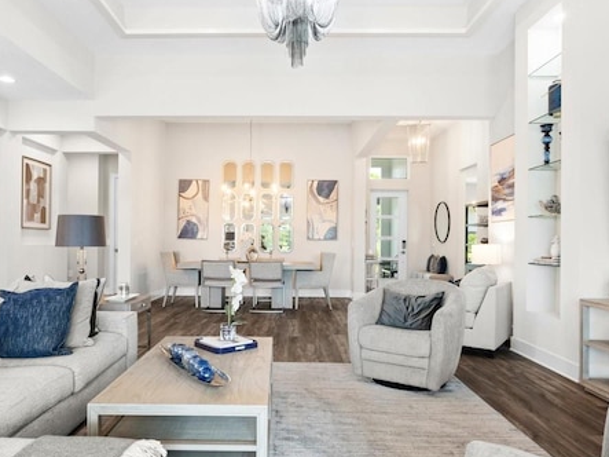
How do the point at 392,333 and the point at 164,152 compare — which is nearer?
the point at 392,333

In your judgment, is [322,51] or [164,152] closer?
[322,51]

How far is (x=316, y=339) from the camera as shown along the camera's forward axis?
5.18m

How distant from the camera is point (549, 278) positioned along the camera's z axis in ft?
14.7

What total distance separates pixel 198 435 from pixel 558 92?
3984mm

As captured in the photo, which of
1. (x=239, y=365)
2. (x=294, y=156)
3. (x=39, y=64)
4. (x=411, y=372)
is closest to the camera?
(x=239, y=365)

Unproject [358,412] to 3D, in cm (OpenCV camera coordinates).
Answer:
(34, 117, 291)

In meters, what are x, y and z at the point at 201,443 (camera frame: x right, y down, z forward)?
(-0.45, 0.94, 1.97)

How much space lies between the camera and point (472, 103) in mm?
5491

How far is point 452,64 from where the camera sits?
5.49m

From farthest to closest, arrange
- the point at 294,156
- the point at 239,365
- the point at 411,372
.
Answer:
the point at 294,156 → the point at 411,372 → the point at 239,365

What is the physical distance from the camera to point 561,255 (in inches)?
153

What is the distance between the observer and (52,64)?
4476mm

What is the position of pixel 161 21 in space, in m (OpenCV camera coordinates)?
(-1.50, -2.16, 4.92)

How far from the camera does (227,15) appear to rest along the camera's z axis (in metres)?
4.92

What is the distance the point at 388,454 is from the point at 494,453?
141cm

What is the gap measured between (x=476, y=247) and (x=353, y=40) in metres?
2.76

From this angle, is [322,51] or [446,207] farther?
[446,207]

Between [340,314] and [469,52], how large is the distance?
3.85m

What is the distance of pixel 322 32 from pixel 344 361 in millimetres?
2751

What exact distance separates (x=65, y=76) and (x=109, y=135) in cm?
128

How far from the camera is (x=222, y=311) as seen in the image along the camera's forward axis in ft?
22.8

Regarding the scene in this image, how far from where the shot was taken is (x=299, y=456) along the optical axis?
7.45 feet
